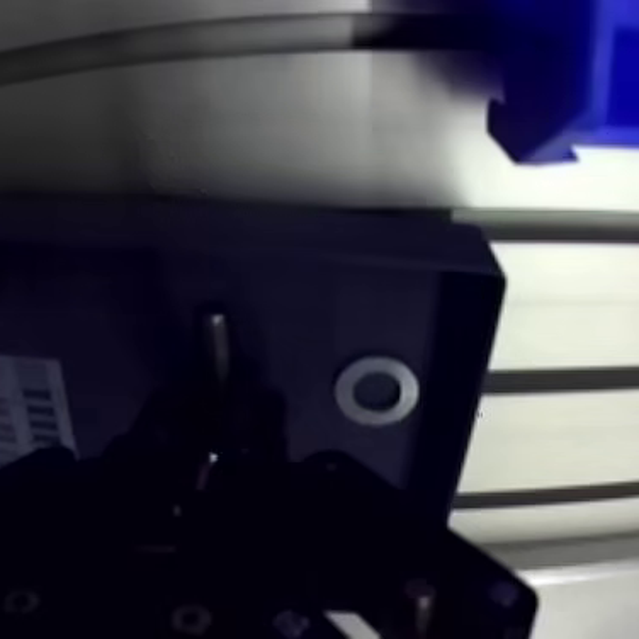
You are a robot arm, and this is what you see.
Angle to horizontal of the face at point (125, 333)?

1°

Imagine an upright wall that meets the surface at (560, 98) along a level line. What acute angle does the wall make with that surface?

0°

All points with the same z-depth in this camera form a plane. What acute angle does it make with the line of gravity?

60°

